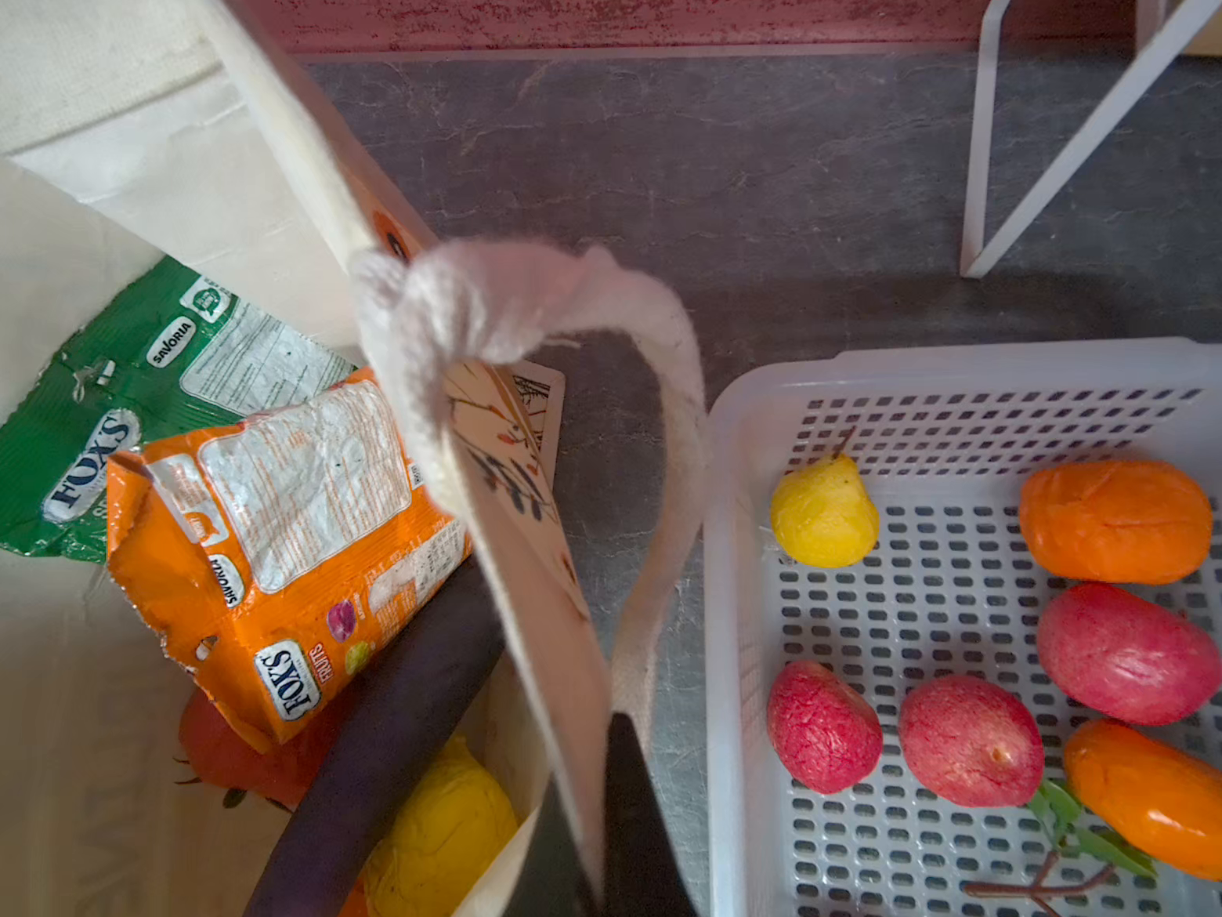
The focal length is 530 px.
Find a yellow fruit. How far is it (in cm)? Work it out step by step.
Location: (826, 520)
Edge pixels: (776, 539), (868, 497)
Span in pixels = sqrt((868 - 776)^2 + (539 - 497)^2) = 101 px
Real span ≈ 5.0 cm
Depth = focal length * real span / span in pixels = 530 * 5.0 / 101 = 26.2 cm
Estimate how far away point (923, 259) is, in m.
0.358
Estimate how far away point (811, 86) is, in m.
0.405
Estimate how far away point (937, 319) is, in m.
0.347
